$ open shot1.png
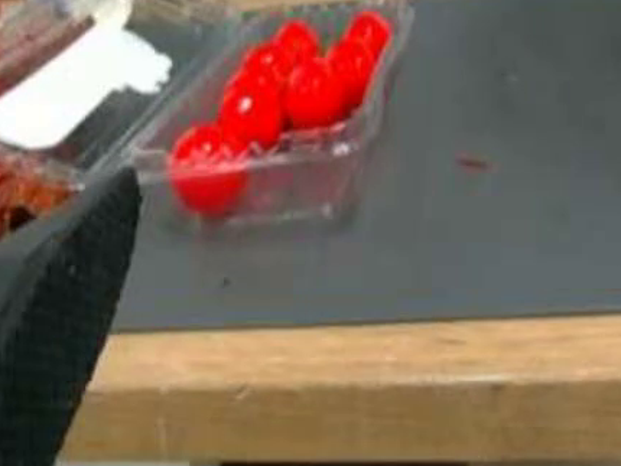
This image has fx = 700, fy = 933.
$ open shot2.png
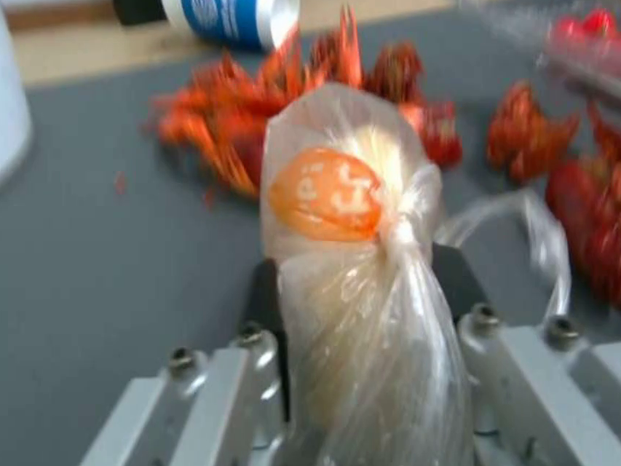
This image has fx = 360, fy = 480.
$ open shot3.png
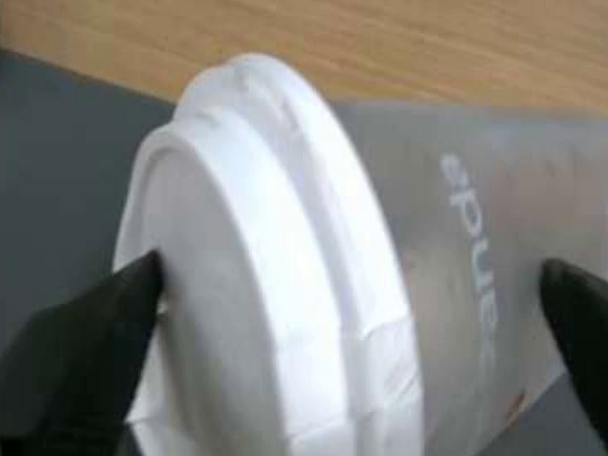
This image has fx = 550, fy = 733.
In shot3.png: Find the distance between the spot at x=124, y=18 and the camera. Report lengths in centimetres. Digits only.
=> 24.2
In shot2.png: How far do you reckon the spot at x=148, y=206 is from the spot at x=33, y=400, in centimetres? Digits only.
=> 8.7
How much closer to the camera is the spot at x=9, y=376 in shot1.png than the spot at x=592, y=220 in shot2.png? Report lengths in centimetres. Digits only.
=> 4.9
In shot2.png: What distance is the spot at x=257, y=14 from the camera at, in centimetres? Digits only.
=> 30.9
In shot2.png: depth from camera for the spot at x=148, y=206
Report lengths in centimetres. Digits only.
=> 19.1
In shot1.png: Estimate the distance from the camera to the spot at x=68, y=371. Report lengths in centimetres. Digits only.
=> 10.1
